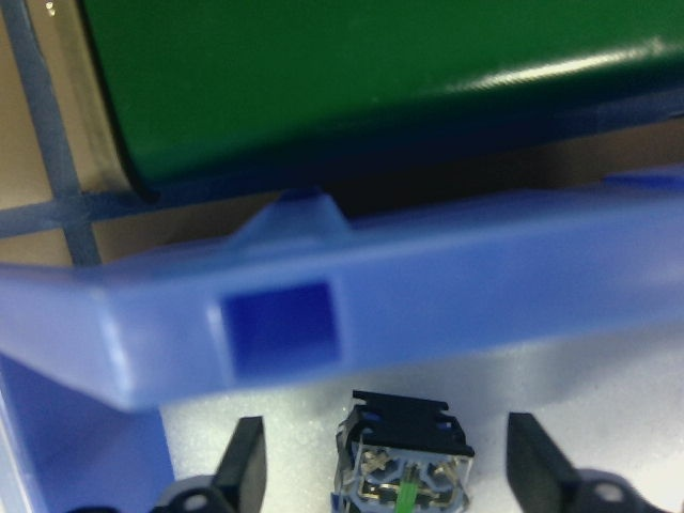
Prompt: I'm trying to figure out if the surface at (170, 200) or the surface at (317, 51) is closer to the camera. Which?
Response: The nearer to the camera, of the surface at (170, 200) and the surface at (317, 51), is the surface at (317, 51).

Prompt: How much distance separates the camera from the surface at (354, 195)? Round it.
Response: In this image, the depth of the surface at (354, 195) is roughly 18 cm.

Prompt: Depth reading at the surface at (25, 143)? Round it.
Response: From the viewpoint of this photo, the surface at (25, 143) is 17 cm away.

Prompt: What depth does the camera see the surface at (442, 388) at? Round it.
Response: In this image, the depth of the surface at (442, 388) is roughly 17 cm.

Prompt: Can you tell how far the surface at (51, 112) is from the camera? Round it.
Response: The image puts the surface at (51, 112) at a depth of 17 cm.

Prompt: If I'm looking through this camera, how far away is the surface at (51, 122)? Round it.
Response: The estimated depth of the surface at (51, 122) from the camera is 17 cm.

